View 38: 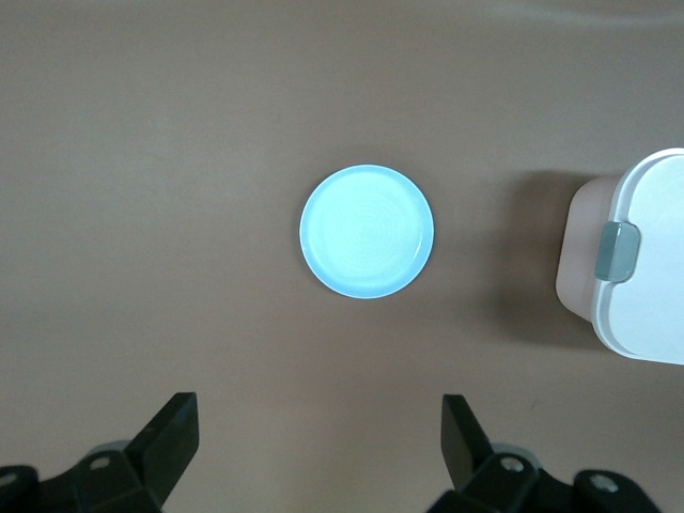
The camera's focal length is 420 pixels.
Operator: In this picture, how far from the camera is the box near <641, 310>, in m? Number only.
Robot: 0.459
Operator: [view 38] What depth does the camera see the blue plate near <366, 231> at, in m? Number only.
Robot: 0.589
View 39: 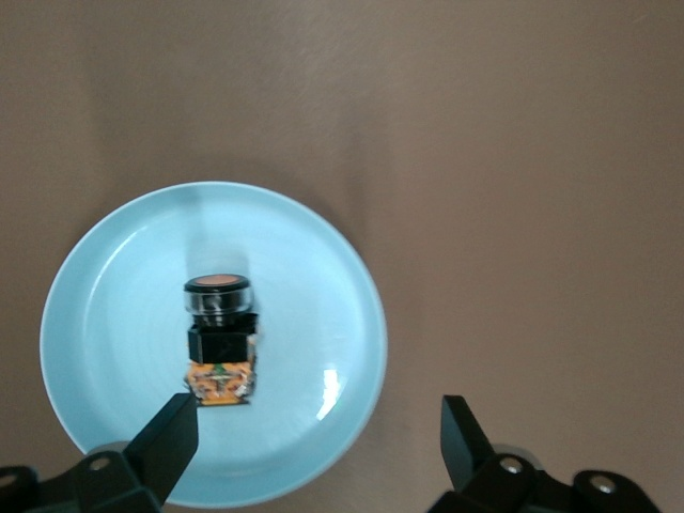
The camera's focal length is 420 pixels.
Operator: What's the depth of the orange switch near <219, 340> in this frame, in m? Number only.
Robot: 0.218
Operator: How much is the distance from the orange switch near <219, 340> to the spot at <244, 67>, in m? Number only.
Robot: 0.152
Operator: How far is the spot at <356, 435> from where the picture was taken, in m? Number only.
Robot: 0.244
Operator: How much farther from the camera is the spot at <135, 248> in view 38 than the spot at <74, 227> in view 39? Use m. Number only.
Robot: 0.358
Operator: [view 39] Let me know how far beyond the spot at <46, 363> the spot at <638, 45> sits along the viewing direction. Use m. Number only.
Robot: 0.038
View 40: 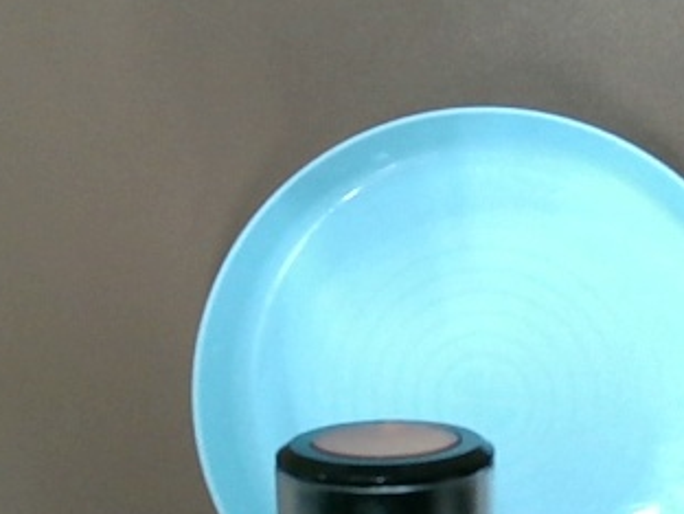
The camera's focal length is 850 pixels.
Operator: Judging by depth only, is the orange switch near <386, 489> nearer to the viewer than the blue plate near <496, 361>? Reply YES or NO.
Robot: YES
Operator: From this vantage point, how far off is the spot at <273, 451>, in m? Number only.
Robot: 0.289
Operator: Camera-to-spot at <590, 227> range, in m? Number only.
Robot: 0.260
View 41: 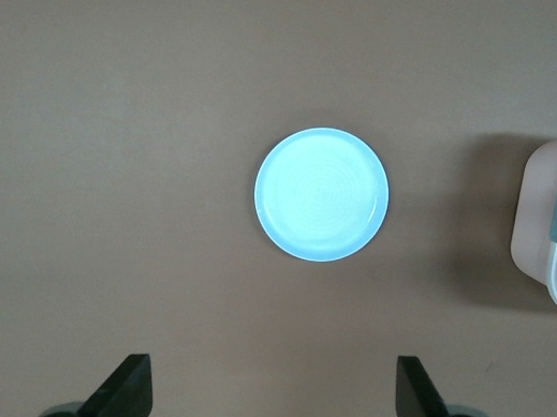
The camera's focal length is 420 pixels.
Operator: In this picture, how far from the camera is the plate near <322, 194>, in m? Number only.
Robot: 0.590
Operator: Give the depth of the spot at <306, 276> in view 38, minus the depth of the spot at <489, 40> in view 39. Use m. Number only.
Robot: 0.355
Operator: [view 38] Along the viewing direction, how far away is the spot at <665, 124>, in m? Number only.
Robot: 0.585
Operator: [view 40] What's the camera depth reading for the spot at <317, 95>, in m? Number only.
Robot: 0.283
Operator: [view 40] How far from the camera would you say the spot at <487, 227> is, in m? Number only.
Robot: 0.268
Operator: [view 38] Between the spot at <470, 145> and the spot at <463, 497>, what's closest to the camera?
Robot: spot at <463, 497>
